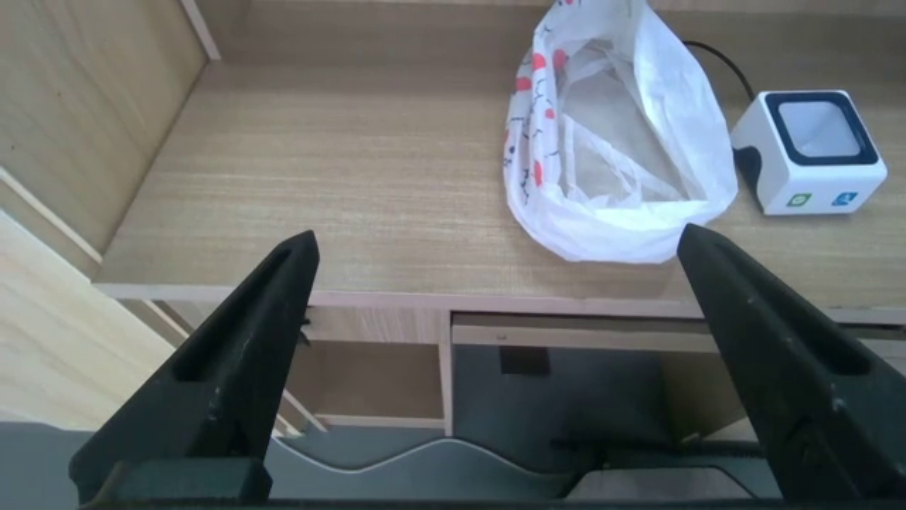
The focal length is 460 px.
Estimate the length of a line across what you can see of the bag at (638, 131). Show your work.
Real size ≈ 20.4 cm
Endpoints: (507, 131), (726, 131)
Size in pixels = 726 - 507 = 219 px
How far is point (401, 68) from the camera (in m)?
0.57
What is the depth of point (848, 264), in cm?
43.2
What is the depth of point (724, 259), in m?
0.11
